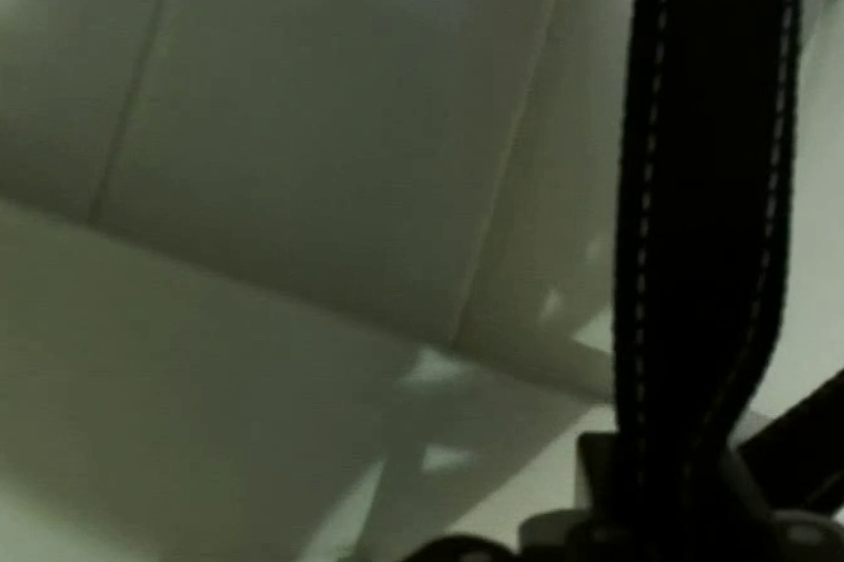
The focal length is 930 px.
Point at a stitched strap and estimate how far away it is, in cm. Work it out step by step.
Pixel: (706, 136)
Endpoints: (618, 219), (786, 228)
Span in pixels = √((786 - 618)² + (228 - 219)²) = 168 px
Actual span ≈ 2.4 cm
Distance from the camera = focal length × actual span / span in pixels = 930 × 2.4 / 168 = 13.3 cm
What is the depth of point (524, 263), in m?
0.226
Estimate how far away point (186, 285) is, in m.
0.171
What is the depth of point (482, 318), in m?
0.221
